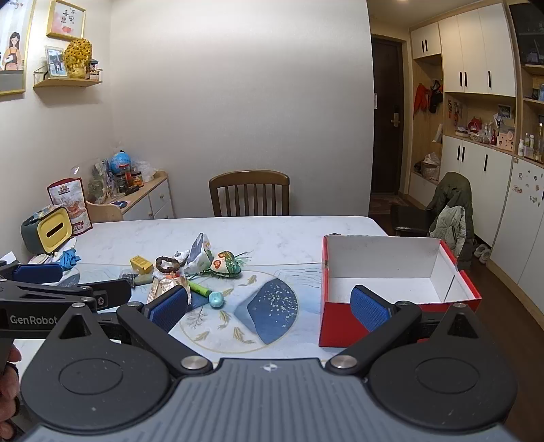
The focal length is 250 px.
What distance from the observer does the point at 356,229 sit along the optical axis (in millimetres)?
777

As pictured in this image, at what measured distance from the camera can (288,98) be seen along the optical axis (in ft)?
4.30

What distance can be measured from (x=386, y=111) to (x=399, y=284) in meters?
2.93

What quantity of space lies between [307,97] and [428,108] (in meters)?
2.23

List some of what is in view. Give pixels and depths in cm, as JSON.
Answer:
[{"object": "open red box", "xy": [397, 272], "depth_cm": 53.3}]

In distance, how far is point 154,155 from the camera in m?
1.43

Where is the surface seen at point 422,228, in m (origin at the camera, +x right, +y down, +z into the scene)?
(0.968, 0.012, 1.413)

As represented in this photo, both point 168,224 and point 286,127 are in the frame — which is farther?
point 286,127

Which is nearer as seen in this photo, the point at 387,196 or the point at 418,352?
the point at 418,352

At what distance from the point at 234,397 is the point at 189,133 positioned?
153.2 cm

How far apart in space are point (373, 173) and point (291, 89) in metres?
2.13

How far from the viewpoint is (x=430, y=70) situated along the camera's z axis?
2252mm

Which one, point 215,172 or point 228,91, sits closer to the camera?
point 228,91

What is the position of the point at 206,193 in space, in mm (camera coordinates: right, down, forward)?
(-393, -210, 1542)

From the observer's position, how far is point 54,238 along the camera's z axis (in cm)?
69.4

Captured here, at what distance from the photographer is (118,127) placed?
132.8cm

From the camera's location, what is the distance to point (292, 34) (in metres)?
1.14

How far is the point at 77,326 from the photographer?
65mm
